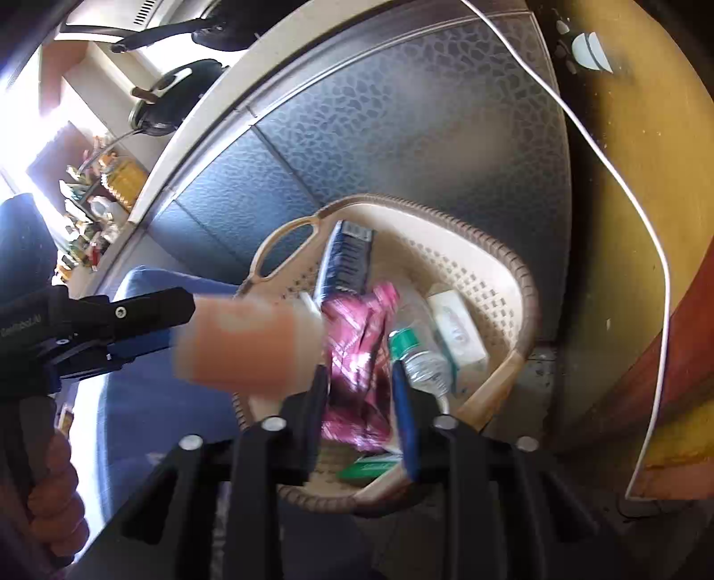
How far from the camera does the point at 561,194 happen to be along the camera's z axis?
239 millimetres

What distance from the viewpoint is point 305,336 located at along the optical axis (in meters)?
0.149

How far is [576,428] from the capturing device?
0.222m

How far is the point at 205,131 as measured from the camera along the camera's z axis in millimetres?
308

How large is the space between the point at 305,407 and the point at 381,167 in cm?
31.3

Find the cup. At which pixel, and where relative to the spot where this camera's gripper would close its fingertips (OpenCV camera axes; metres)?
[245, 343], offset (-0.060, -0.016, 0.004)

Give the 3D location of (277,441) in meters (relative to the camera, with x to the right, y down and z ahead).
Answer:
(-0.023, 0.039, 0.069)

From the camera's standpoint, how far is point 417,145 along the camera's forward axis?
270 millimetres

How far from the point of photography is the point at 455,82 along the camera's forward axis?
18.7 cm

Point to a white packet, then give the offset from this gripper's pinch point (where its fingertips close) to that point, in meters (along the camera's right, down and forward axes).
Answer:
(455,325), offset (0.084, -0.018, 0.104)

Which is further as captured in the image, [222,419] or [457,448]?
[222,419]

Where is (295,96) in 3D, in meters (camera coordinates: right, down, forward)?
(-0.075, -0.246, 0.250)

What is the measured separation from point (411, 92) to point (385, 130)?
0.060 meters

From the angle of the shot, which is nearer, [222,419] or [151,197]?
[222,419]

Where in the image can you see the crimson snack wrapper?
(357, 357)

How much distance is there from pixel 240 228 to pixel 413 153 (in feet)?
1.378

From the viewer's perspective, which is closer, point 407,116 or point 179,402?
point 179,402

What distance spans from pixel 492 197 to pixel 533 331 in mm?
235

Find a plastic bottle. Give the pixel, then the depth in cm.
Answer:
(419, 361), 20.3 cm

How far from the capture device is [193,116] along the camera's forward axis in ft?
0.920

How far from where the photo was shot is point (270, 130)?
1.003 ft
